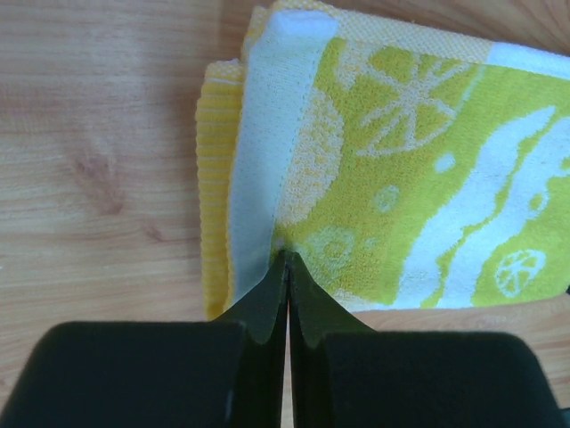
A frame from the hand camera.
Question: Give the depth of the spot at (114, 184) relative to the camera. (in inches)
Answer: Its depth is about 5.1 in.

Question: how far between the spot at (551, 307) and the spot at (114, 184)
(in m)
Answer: That's roughly 0.284 m.

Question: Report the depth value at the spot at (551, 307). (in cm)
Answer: Looks like 24.2 cm.

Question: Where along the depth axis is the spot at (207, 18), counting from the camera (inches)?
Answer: 4.1 in from the camera.

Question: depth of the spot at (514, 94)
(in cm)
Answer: Around 12.8 cm.

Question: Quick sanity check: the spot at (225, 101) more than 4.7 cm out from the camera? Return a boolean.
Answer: True

